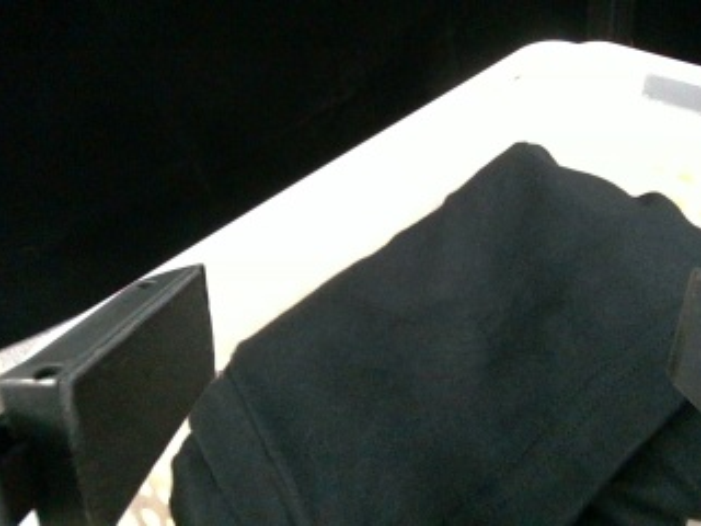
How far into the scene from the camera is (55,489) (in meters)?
0.061

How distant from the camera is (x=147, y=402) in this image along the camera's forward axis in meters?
0.074

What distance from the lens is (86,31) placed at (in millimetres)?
780

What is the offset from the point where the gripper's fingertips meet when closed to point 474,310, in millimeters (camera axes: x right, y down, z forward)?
(30, 10, 71)

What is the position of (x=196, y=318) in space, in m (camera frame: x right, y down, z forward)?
(-0.028, 0.010, 0.089)

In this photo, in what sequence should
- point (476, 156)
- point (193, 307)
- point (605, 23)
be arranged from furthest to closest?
point (605, 23) → point (476, 156) → point (193, 307)

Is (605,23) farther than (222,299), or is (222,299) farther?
(605,23)

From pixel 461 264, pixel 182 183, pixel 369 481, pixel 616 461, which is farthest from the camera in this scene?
pixel 182 183

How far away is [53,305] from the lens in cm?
106.3

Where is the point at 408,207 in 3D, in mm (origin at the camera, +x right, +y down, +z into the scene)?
(32, -30, 255)

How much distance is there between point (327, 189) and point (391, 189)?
0.037 metres

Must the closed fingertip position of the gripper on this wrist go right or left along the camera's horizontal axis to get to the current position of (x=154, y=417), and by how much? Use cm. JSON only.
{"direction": "left", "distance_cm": 4.9}

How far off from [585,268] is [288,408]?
12.0cm

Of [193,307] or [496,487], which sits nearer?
[193,307]

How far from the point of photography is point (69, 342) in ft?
0.221

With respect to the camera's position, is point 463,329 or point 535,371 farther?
point 463,329

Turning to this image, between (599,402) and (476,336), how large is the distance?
5.0 cm

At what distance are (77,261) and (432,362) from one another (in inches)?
41.00

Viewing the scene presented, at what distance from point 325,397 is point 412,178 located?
128 millimetres

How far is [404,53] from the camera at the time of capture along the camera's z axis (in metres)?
1.058

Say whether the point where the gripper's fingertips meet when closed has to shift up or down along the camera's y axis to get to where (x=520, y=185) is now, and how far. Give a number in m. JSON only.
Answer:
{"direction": "up", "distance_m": 0.046}

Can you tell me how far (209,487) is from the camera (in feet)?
0.575

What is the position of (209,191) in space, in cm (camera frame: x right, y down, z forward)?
(-30.5, -15.5, 106.6)

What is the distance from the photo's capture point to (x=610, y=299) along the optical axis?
0.155 m

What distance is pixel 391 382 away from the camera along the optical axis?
0.165 meters

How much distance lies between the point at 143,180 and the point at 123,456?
1.004m

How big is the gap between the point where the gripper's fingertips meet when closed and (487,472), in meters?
0.059
